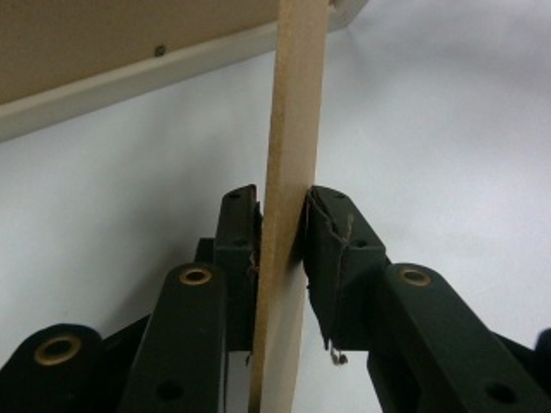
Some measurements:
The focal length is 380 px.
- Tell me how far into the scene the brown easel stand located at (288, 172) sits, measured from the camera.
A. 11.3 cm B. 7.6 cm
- B
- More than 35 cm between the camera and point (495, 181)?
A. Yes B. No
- B
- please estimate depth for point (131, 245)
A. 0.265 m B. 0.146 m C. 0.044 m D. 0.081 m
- B
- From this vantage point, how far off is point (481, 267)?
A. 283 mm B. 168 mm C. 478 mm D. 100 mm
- B
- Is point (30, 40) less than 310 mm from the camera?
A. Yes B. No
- A
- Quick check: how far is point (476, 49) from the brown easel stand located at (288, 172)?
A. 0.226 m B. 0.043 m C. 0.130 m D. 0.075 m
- A
